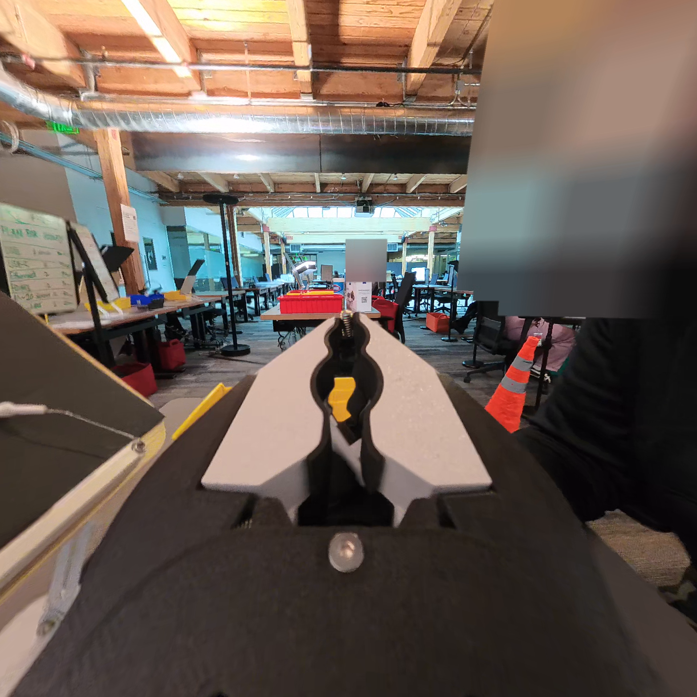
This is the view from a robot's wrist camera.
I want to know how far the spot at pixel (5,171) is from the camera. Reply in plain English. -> 4.67 m or so.
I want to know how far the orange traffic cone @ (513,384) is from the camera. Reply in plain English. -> 1.51 m or so.
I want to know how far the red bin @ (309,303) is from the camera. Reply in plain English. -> 1.87 m or so.
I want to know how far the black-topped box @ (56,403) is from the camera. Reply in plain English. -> 0.24 m or so.
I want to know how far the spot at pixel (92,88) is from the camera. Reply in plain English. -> 3.29 m or so.
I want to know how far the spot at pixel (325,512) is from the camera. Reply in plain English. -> 0.20 m or so.
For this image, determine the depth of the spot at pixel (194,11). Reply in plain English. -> Its depth is about 2.78 m.
